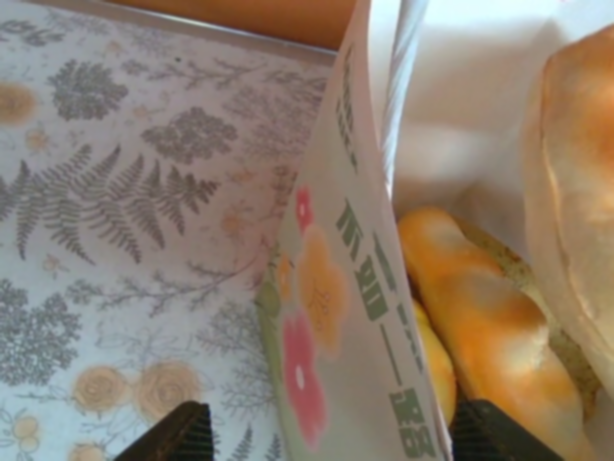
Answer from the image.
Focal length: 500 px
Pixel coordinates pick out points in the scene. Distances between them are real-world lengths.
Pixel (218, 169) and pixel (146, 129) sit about 2.6in from each other.
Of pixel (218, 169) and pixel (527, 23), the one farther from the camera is pixel (218, 169).
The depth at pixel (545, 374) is 6.6in.
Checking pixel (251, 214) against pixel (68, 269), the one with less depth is pixel (68, 269).
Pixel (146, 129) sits 16.0in from the camera.
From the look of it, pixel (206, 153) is 16.1in from the camera.
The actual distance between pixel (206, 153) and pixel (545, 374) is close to 12.2in.
